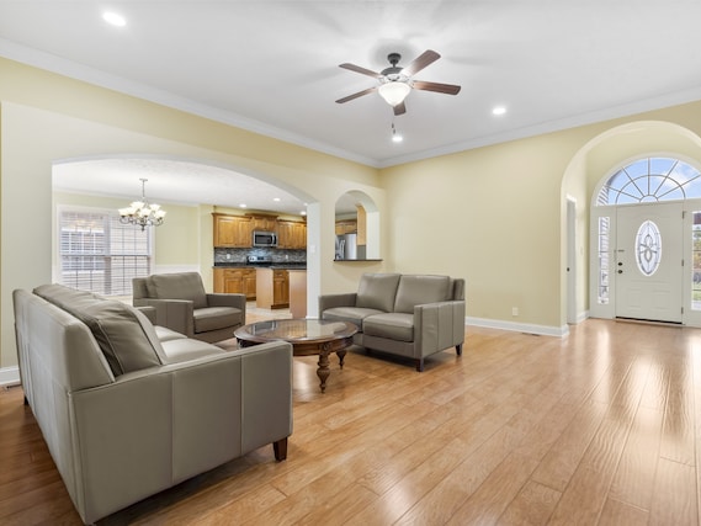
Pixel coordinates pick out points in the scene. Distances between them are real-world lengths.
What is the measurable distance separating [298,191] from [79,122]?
260cm

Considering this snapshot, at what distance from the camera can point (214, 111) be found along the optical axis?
4.32 metres

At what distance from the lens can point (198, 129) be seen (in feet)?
13.9

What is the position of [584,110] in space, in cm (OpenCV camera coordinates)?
(291, -189, 421)

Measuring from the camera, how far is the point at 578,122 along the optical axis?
4.39 metres

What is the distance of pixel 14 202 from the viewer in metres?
3.08

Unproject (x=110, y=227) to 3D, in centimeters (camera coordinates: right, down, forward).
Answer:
(-549, -82, 824)

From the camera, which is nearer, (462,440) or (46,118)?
(462,440)

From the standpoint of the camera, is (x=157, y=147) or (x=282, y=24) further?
(x=157, y=147)

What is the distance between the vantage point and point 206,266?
364 inches

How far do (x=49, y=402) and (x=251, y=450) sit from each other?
87cm

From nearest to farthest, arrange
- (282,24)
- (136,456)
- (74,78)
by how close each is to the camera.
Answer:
(136,456)
(282,24)
(74,78)

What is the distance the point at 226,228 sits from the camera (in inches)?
370

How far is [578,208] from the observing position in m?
5.72

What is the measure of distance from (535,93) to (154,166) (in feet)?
18.5

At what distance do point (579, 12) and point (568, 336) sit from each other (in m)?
3.79

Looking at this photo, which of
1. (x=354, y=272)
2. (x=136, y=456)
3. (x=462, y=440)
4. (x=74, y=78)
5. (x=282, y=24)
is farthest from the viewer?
(x=354, y=272)

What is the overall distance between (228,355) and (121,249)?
8307mm

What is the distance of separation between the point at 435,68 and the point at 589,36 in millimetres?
1269

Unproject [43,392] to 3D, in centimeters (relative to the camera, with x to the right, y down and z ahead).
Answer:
(-140, 59, 165)

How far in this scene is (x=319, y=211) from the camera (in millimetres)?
5529

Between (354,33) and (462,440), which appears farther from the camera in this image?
(354,33)

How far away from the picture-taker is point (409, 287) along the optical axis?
4.01 metres
